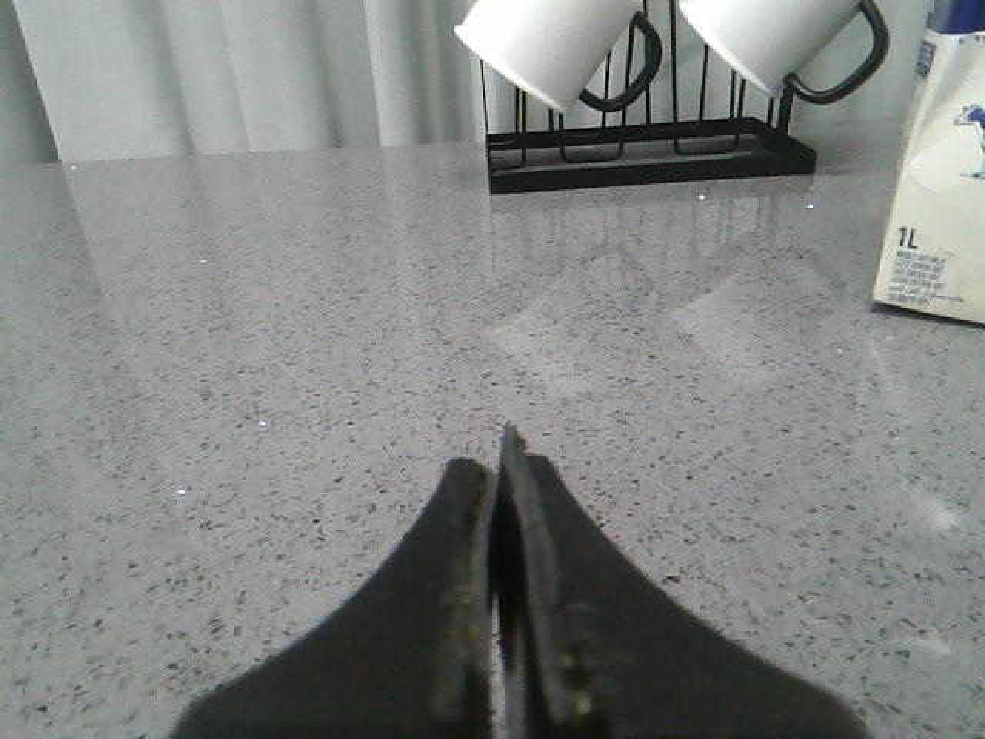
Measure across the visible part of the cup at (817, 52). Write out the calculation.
Physical size ≈ 9.9 cm
Opposite edges: (717, 52), (887, 52)
Size in pixels = 887 - 717 = 170 px
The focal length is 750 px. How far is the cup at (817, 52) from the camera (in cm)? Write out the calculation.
Depth = focal length · physical size / size in pixels = 750 · 9.9 / 170 = 43.7 cm
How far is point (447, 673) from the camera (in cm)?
6.2
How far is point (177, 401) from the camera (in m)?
0.297
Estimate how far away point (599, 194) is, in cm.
51.7
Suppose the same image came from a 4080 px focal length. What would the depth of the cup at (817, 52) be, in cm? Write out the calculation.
Depth = focal length · physical size / size in pixels = 4080 · 9.9 / 170 = 237.6 cm
